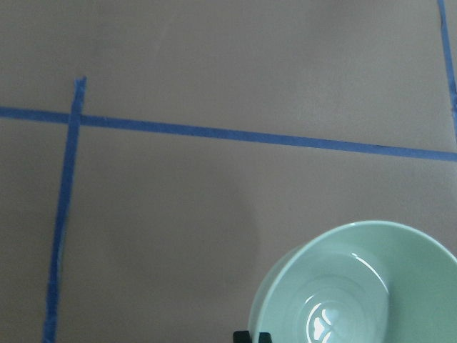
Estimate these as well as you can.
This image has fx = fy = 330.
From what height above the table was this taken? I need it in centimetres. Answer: 31.1
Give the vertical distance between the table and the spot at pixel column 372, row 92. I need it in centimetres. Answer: 0.0
